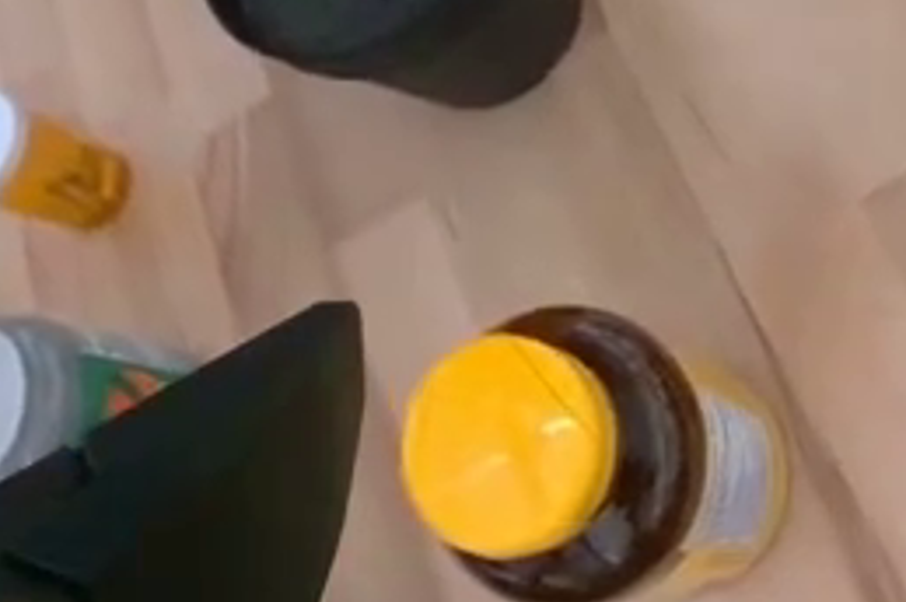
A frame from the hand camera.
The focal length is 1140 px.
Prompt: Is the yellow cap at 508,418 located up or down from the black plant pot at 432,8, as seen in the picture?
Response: Down

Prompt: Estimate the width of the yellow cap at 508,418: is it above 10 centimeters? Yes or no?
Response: No

